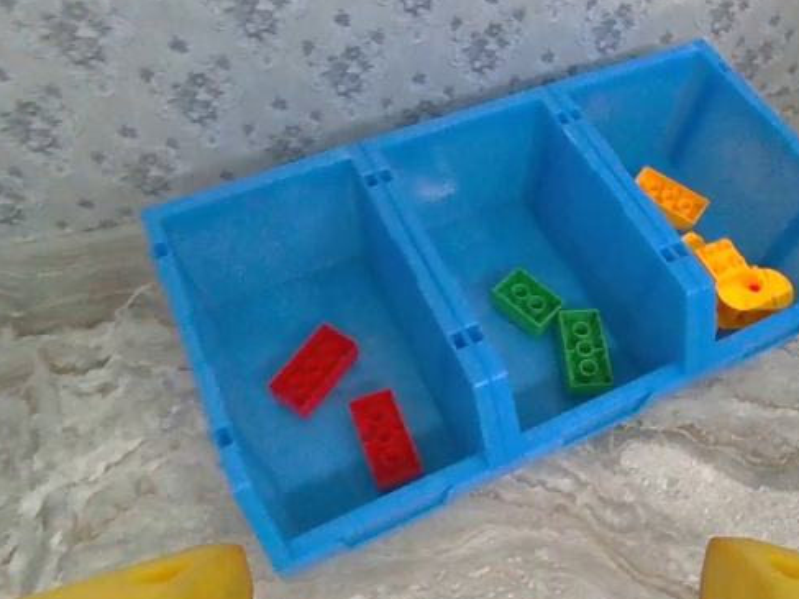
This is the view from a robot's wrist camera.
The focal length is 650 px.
If the image were rotated 90 degrees counterclockwise, would the red lego located at (327, 355) be above or below the green brick located at (524, 297)? below
If the arm must grab whichever item is horizontally nearer the left edge of the image, which does it take, the red lego located at (327, 355) or the green brick located at (524, 297)? the red lego
